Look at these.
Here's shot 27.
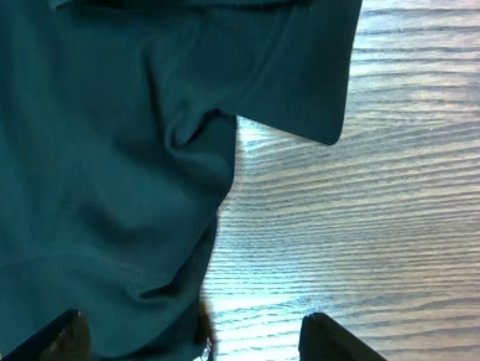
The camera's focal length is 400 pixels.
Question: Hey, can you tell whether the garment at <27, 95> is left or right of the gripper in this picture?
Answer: Left.

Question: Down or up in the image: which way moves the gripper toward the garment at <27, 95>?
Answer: Up.

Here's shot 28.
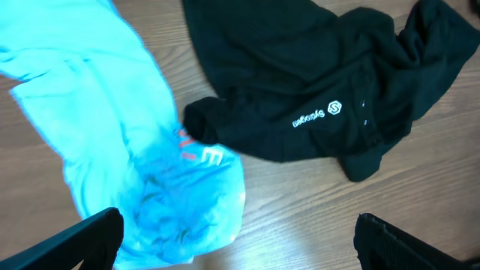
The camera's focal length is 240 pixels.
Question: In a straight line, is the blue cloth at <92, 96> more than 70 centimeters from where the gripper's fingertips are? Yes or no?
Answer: No.

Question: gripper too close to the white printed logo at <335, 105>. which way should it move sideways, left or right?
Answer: Left.

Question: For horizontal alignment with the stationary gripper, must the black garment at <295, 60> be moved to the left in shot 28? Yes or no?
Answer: Yes.

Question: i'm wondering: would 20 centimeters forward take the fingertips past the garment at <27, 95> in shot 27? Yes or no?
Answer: Yes.

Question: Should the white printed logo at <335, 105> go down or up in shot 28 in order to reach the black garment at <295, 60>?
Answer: Up.

